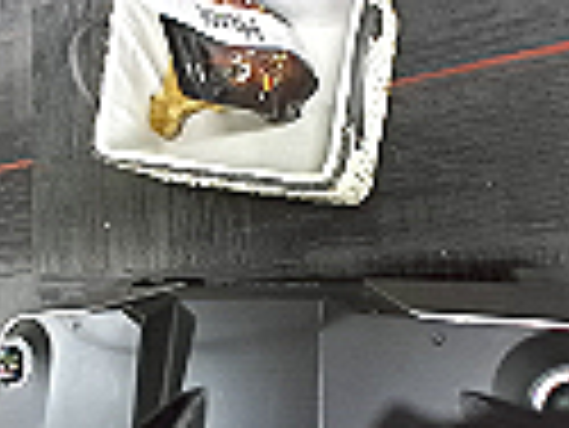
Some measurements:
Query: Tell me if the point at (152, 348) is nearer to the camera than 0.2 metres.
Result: No.
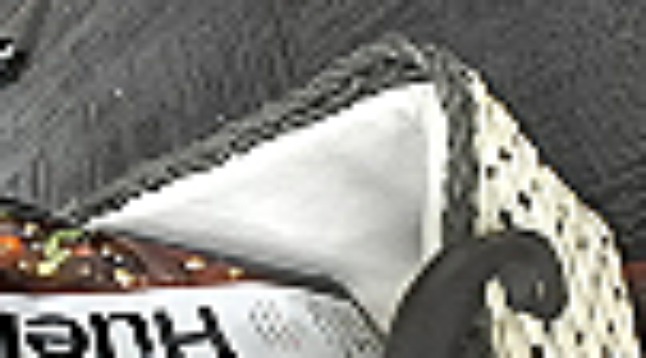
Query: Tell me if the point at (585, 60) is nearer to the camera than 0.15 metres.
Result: No.
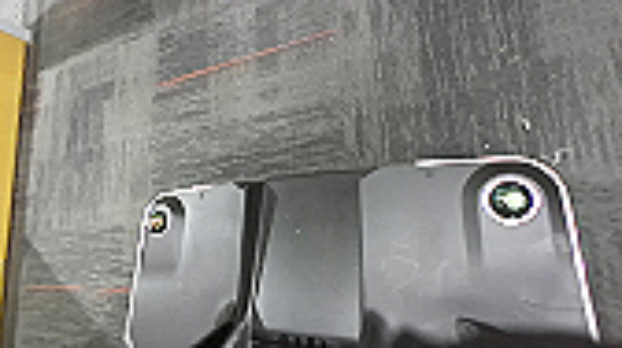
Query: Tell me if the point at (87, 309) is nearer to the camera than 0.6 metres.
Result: No.
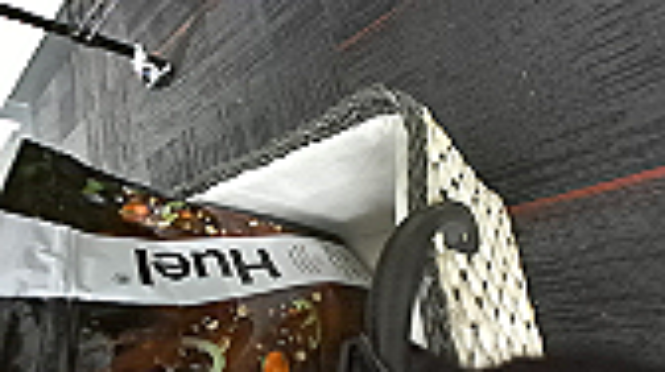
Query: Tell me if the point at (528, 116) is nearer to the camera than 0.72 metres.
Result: Yes.
